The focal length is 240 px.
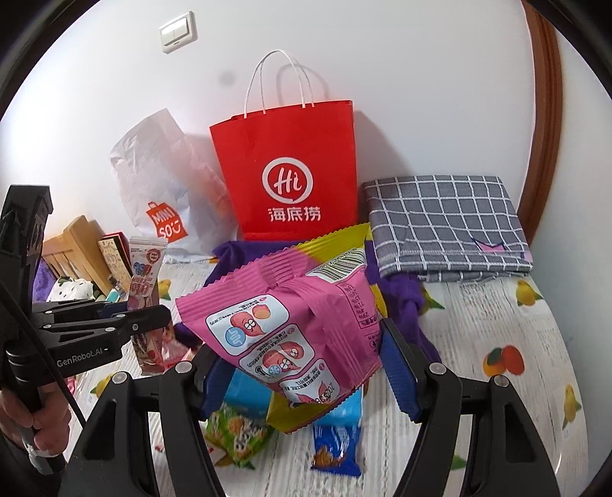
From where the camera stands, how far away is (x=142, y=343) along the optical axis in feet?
0.486

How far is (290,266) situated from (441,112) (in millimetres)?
468

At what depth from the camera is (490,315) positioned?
292 millimetres

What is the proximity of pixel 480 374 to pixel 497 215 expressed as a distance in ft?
1.113

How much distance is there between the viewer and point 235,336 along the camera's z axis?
82 mm

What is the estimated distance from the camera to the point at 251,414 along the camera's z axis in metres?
0.211

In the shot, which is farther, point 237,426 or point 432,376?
point 237,426

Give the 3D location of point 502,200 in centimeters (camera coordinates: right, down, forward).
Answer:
(42.5, -13.3, 38.4)

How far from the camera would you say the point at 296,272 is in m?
0.107

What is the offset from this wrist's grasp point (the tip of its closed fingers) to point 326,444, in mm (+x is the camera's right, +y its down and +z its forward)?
(15, 158, 64)

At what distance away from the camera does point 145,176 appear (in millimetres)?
327

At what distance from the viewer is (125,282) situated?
69.3 centimetres

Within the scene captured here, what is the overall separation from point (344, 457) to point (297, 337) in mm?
197

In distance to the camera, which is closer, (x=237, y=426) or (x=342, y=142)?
(x=237, y=426)

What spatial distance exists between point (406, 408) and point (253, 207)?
1.330 feet

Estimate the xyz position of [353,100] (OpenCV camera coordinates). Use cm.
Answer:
(7.9, -30.2, 36.7)

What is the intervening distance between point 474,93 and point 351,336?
0.526 meters

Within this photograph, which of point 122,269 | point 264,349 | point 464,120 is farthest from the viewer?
point 122,269

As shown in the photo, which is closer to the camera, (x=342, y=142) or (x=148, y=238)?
(x=148, y=238)

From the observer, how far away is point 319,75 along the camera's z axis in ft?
1.107

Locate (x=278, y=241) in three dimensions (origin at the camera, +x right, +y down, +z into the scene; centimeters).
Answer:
(-6.3, -3.7, 45.0)

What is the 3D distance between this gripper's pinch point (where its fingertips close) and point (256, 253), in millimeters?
346

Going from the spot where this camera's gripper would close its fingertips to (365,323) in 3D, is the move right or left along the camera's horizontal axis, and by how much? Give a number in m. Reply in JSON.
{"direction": "right", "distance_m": 0.023}

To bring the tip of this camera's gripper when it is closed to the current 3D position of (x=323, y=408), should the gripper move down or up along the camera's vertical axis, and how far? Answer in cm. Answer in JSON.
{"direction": "down", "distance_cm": 4.0}

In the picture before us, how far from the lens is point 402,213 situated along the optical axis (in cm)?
41.5

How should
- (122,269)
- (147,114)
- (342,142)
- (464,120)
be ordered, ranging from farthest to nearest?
(122,269) > (147,114) > (464,120) > (342,142)

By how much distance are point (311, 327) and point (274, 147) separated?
319 millimetres
